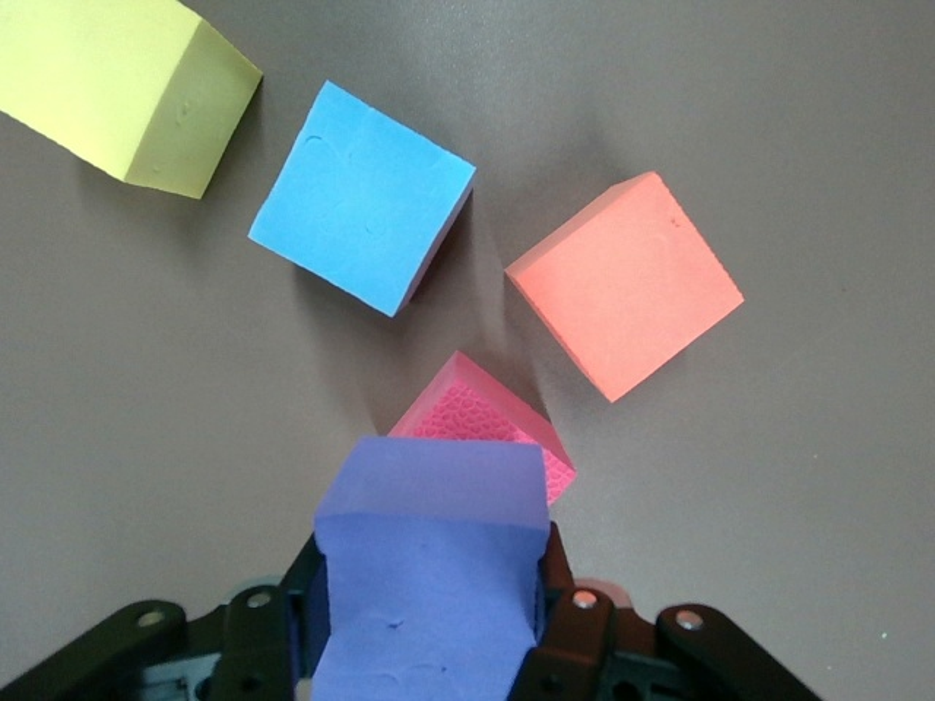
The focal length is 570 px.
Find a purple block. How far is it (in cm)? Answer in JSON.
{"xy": [431, 562], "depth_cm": 13.4}
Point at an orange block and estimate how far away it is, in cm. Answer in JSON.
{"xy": [626, 282], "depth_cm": 20.4}
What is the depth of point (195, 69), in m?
0.199
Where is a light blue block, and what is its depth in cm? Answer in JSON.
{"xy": [363, 194], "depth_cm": 19.8}
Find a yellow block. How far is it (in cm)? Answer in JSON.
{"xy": [124, 88], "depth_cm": 18.9}
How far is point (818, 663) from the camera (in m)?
0.301
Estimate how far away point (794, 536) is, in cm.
28.8
